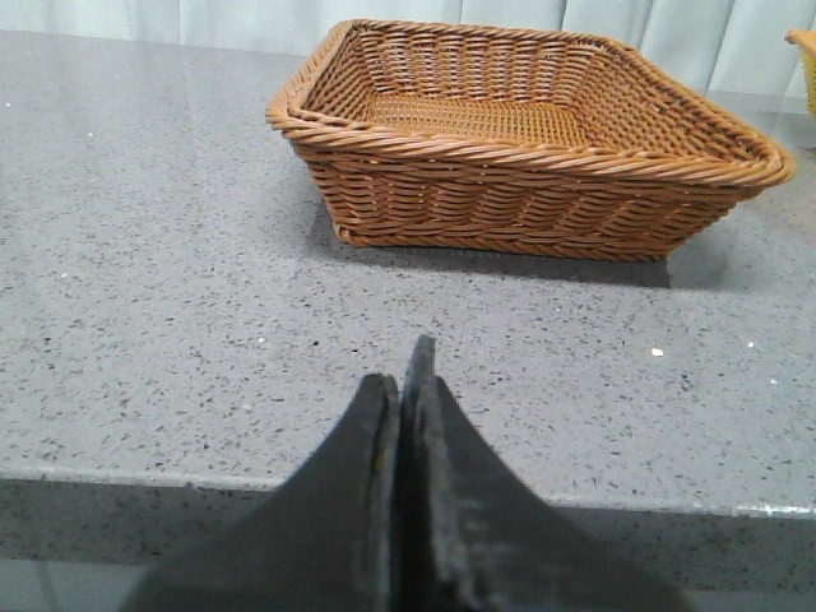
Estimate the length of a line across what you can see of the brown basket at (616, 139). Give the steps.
Real size ≈ 22.9 cm
Edges: (276, 127), (791, 157)
Size in pixels = √((791 − 276)² + (157 − 127)²) = 516 px
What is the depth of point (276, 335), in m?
0.246
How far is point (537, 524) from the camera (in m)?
0.069
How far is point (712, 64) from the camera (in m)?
0.746
